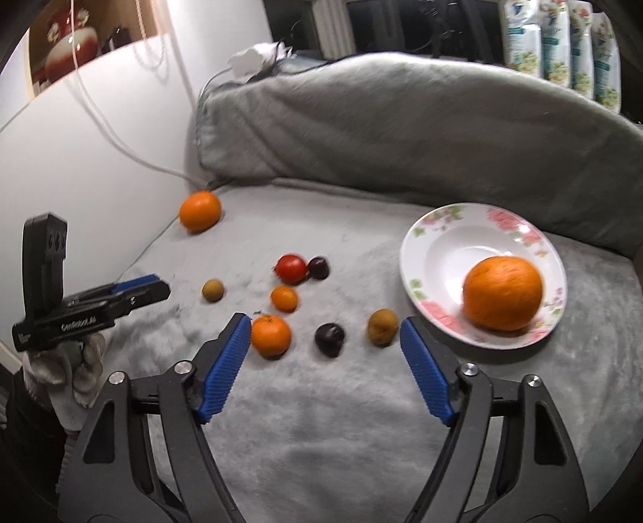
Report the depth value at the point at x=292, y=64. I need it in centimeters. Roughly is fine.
28 cm.
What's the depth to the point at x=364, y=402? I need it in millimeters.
161 mm.
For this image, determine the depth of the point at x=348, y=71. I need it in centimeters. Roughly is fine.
24 cm.
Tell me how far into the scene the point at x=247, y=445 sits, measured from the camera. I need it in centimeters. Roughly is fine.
14 cm.
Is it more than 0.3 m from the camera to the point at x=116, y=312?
No.
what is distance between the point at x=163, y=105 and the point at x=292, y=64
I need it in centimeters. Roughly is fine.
28 cm.
